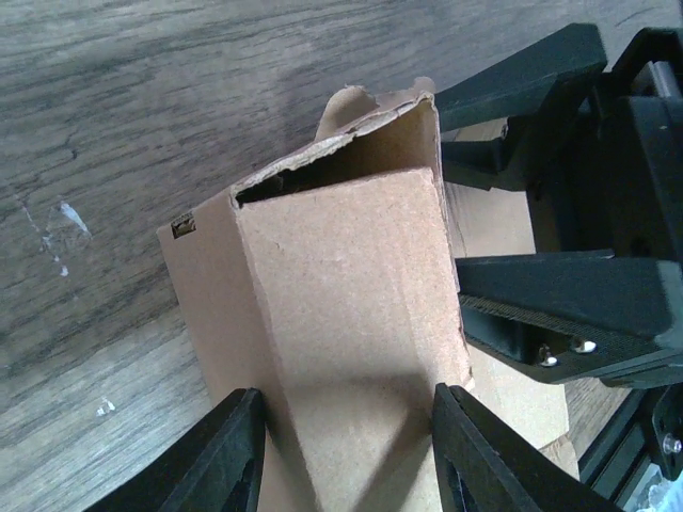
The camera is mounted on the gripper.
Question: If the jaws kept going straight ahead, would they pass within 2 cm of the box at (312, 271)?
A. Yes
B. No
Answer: B

